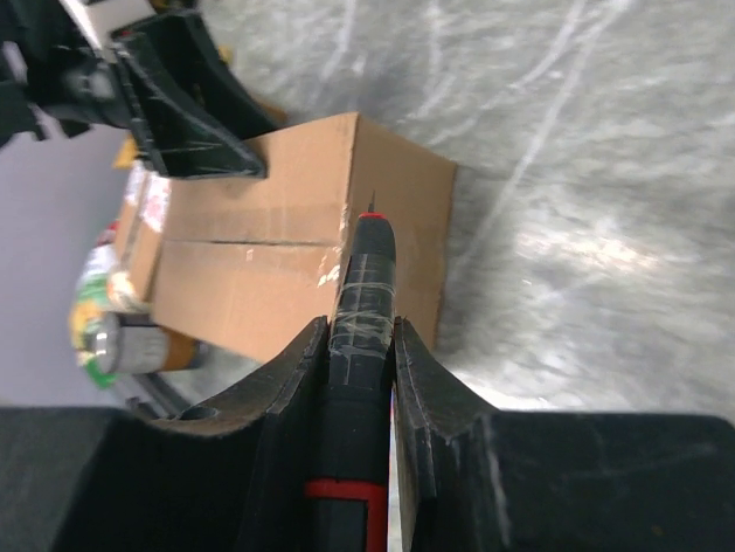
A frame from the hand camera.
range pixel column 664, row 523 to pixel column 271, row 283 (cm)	30
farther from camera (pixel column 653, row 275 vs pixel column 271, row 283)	pixel column 271, row 283
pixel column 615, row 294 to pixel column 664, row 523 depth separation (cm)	23
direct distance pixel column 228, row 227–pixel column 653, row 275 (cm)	30
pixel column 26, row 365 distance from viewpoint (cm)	76
